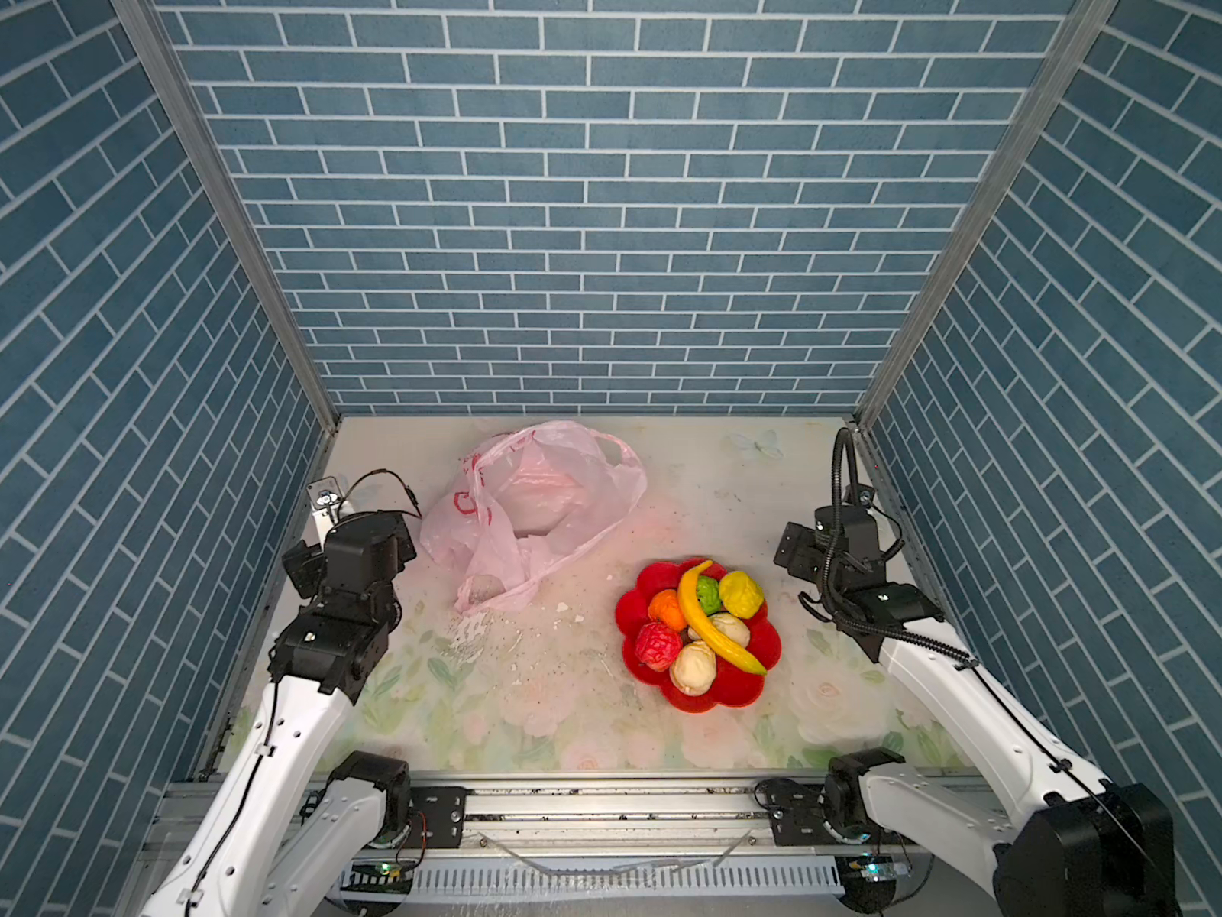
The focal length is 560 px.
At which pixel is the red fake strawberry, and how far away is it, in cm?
(657, 643), 83.3 cm
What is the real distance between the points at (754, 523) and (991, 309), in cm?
51.5
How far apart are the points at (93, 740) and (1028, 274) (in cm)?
138.0
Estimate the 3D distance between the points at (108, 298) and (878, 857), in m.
1.193
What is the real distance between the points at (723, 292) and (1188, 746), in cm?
85.6
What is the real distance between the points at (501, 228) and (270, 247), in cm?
40.1
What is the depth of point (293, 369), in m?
1.126
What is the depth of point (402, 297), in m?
1.038
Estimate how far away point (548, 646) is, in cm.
90.5
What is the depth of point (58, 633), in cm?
61.0
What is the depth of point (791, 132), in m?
0.829
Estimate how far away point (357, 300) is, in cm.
104.6
